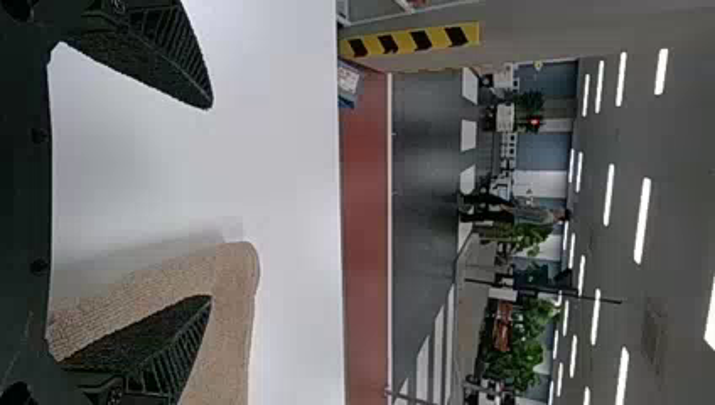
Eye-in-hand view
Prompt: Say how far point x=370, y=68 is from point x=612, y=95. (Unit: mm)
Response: 7573

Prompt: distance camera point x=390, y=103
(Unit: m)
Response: 3.182

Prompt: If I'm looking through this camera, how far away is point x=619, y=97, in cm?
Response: 721.9

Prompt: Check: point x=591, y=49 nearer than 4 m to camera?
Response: yes

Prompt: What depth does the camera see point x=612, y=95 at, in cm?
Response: 783.4

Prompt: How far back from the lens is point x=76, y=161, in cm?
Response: 22.8

